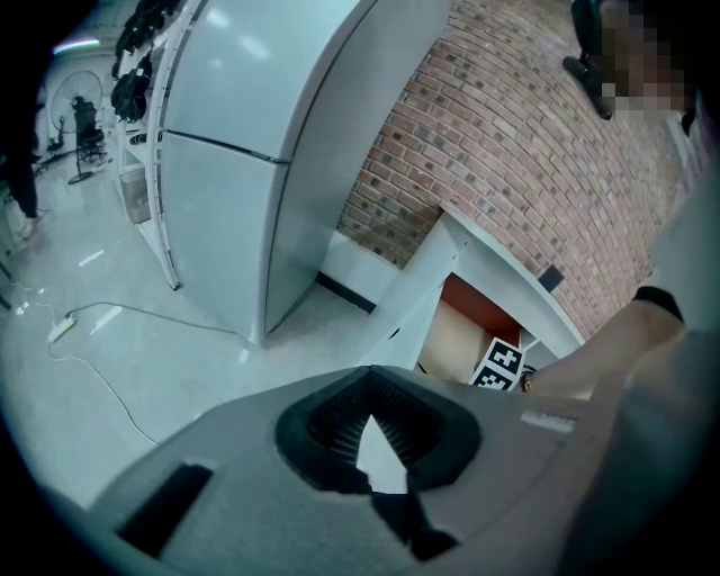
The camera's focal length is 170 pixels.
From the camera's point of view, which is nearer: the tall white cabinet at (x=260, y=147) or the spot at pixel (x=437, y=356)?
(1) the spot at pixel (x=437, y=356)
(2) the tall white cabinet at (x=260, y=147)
2
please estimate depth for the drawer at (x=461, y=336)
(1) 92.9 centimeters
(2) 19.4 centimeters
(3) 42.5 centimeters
3
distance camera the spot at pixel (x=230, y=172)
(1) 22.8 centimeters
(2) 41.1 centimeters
1
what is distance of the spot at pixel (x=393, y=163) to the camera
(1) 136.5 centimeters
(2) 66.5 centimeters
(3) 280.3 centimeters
2
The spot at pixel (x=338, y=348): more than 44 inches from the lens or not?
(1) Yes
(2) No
2
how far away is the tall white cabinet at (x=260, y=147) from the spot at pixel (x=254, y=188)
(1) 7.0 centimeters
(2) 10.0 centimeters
1
